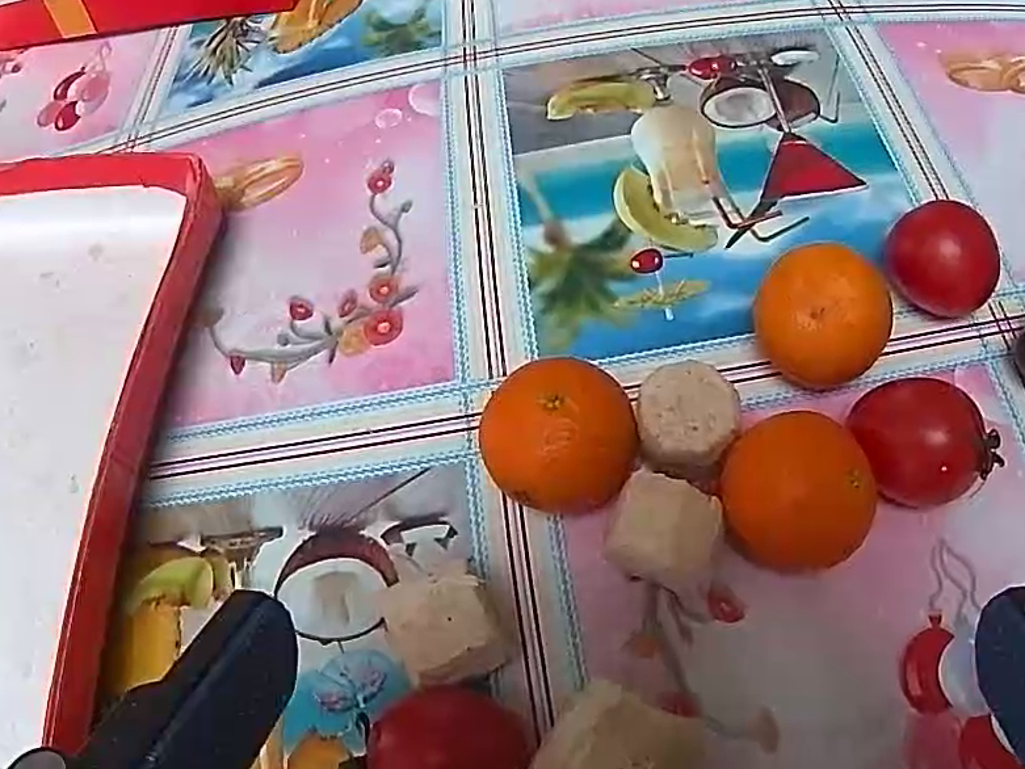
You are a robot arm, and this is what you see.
If the red-rimmed white tray near (x=29, y=284) slid sideways at a constant speed, which way, left or right, would get it out of the photo sooner?
a) left
b) right

a

If the photo is revealed on screen with an upward wipe, which of the red tomato near (x=940, y=248) or the orange near (x=794, y=484) shows up first?
a) the orange
b) the red tomato

a

Where would the red-rimmed white tray near (x=29, y=284) land, top or bottom, once the image is given a quarter-turn counterclockwise?
a) top
b) bottom

b

